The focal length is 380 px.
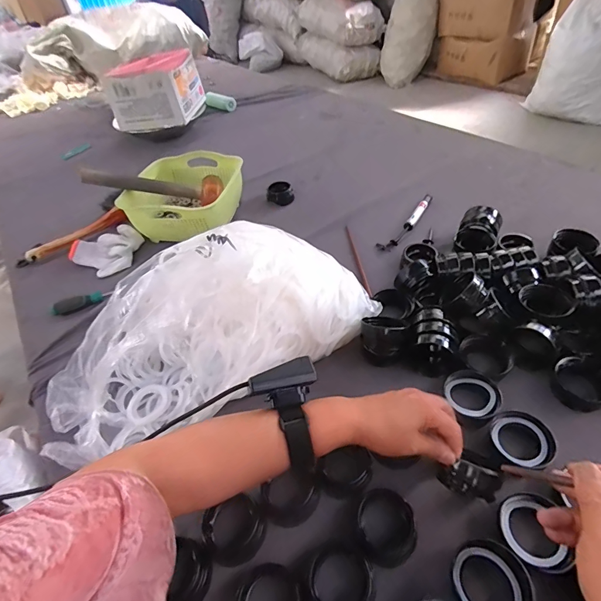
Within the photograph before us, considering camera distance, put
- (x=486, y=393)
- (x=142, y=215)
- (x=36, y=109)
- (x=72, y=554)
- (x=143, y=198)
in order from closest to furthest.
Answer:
(x=72, y=554)
(x=486, y=393)
(x=142, y=215)
(x=143, y=198)
(x=36, y=109)

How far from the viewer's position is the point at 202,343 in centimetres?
55.1

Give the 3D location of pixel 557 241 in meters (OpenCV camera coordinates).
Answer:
(0.439, -0.102, 0.648)

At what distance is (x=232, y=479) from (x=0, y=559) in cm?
16.6

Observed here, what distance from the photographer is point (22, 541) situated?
25.5cm

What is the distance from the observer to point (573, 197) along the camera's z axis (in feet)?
2.621

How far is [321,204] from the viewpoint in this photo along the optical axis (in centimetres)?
88.1

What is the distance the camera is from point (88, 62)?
209.6 cm

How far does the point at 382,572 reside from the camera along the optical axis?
0.396m

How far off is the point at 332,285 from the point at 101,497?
33.2 cm

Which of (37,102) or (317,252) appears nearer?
(317,252)

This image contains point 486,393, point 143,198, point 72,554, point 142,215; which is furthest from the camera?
point 143,198

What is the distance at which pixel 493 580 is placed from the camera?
392 mm

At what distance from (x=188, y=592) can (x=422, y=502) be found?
26.4 centimetres

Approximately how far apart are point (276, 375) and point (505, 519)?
0.908 ft

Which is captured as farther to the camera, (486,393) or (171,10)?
(171,10)

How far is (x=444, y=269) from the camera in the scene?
622 millimetres

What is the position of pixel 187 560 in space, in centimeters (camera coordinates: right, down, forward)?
(-11.8, 26.9, 40.6)

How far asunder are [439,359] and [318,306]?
0.203 meters

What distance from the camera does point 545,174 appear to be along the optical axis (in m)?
0.866

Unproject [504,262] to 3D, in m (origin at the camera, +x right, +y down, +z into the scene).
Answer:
(0.327, -0.062, 0.611)

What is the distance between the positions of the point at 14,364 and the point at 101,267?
1268 mm

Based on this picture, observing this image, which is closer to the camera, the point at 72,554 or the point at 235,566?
the point at 72,554
